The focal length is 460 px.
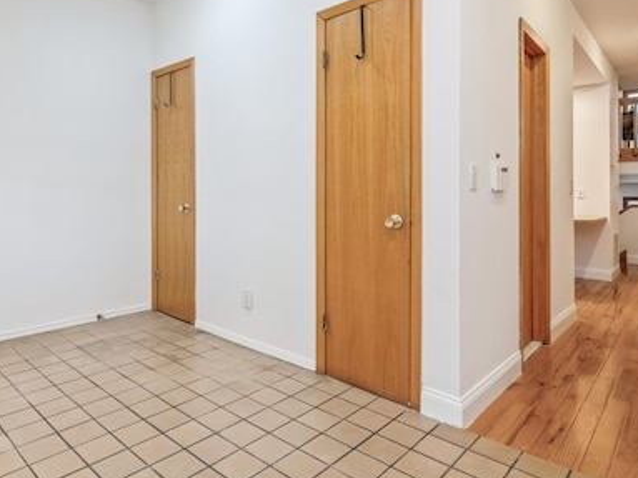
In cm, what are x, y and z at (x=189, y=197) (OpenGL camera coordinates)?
(-108, 35, -366)

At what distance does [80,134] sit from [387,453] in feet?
10.5

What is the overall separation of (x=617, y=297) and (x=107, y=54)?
5.57 metres

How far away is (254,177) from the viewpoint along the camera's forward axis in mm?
3137

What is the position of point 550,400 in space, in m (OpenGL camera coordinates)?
(1.21, -0.84, -2.72)

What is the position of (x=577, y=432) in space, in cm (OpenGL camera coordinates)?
(116, -87, -238)

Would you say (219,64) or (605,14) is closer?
(219,64)

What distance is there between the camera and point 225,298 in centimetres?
342

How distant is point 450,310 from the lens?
2.32 m

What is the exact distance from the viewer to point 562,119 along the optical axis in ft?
12.9

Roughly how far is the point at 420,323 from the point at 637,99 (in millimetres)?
8334

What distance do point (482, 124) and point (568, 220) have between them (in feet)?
7.43

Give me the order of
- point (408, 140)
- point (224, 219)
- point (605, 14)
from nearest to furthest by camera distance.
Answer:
1. point (408, 140)
2. point (224, 219)
3. point (605, 14)

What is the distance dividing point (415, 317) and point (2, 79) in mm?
3228

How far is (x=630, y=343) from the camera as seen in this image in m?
3.73

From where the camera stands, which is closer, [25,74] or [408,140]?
[408,140]

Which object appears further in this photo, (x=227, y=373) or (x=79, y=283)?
(x=79, y=283)

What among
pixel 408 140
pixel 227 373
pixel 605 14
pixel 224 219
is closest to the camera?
pixel 408 140

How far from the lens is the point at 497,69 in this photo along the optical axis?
8.45 feet

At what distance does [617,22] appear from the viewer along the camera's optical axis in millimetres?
4727

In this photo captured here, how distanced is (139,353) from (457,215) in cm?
221

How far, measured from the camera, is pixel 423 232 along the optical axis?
92.9 inches

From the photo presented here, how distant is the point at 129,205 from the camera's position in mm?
3905
